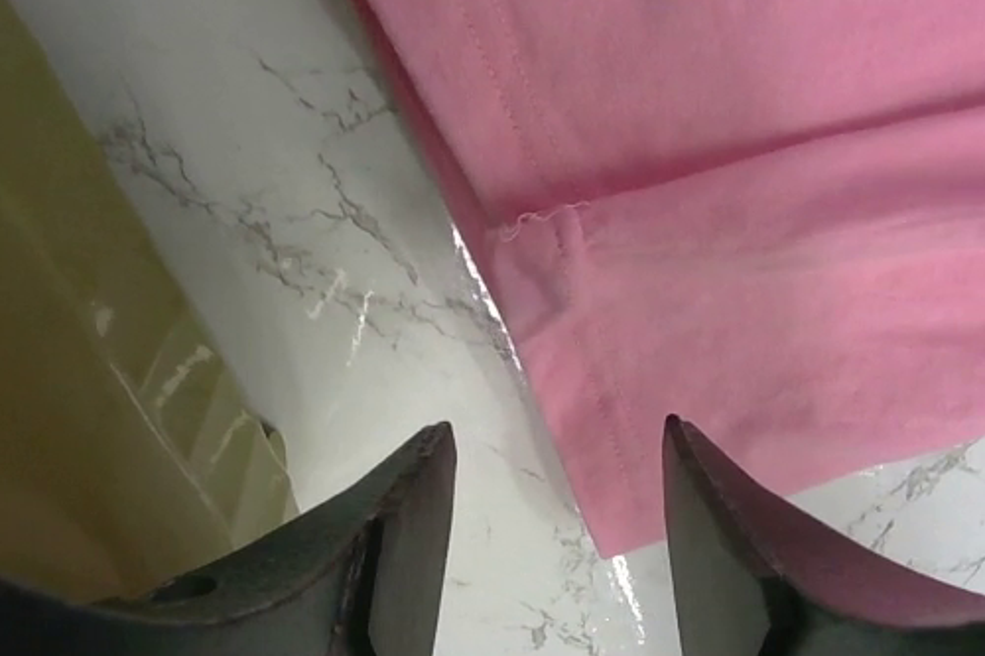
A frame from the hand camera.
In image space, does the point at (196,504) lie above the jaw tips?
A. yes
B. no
B

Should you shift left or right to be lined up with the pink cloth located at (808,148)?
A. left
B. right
B

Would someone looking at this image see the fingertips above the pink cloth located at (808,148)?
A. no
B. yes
A

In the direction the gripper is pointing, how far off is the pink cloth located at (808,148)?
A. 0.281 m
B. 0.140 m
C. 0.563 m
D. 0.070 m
D

